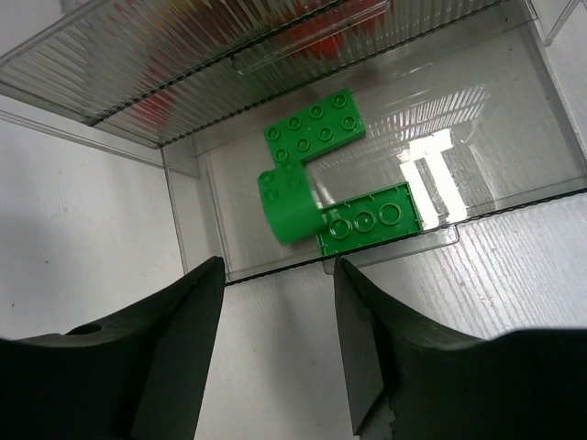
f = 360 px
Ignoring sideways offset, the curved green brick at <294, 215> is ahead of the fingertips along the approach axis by 64 millimetres.
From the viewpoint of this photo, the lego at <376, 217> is 222 millimetres away.
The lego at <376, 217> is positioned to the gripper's right.
